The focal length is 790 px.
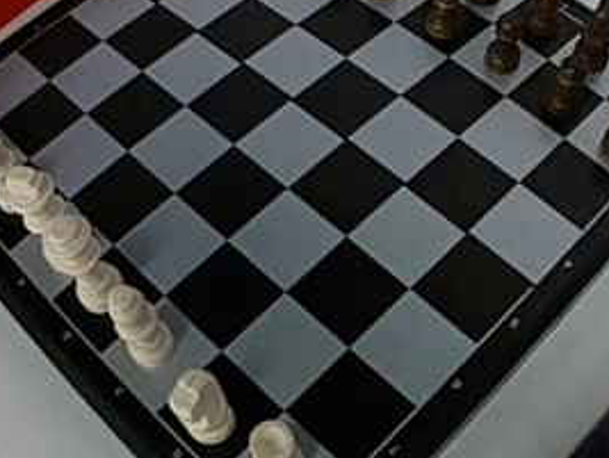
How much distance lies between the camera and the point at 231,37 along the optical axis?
13.78 inches

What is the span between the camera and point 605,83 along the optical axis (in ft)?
1.071

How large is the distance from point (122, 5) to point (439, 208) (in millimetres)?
189

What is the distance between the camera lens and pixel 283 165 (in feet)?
1.019

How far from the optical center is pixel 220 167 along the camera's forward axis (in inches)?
12.29

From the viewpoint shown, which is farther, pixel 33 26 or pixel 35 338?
pixel 33 26

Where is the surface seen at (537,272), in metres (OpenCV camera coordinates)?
(0.085, 0.015, 0.280)

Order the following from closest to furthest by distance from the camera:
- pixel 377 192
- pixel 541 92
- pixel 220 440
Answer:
1. pixel 220 440
2. pixel 377 192
3. pixel 541 92

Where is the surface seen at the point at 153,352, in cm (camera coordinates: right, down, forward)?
(-5.2, 4.1, 26.4)

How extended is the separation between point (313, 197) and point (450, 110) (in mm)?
70

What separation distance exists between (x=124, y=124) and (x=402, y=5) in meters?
0.137

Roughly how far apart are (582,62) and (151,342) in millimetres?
199

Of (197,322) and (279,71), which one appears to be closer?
(197,322)

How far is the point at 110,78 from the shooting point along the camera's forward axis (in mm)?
343

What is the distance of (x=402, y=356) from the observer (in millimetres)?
266

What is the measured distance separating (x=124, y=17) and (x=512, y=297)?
0.225 m

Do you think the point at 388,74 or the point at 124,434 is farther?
the point at 388,74

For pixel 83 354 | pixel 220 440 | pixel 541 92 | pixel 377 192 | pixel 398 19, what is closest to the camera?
pixel 220 440

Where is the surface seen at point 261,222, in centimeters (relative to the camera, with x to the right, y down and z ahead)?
(-1.6, -0.3, 29.8)

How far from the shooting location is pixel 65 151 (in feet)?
1.062

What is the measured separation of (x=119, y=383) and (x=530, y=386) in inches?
5.83

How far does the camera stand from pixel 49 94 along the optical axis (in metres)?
0.342

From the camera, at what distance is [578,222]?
0.951 ft
